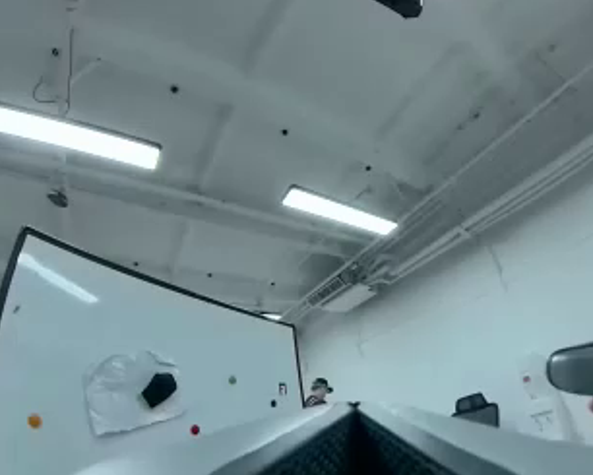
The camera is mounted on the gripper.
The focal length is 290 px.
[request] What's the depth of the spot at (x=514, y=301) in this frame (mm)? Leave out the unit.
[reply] 2619
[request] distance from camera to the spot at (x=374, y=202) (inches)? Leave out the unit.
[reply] 149
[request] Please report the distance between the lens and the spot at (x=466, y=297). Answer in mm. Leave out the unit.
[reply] 3153
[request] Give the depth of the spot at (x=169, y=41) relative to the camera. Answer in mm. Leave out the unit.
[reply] 2066
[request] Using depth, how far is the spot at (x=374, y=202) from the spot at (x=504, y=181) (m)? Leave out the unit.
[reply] 1.68
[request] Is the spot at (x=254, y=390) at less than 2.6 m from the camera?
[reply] Yes
